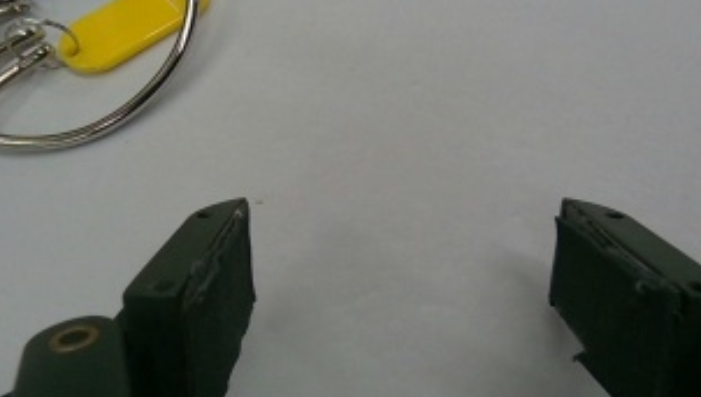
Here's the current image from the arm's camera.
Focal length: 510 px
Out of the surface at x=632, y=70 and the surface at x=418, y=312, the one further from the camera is the surface at x=632, y=70.
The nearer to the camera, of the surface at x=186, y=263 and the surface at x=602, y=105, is the surface at x=186, y=263.
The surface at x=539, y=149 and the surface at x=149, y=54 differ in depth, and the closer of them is the surface at x=539, y=149.
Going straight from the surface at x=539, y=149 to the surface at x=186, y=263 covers 95 millimeters.
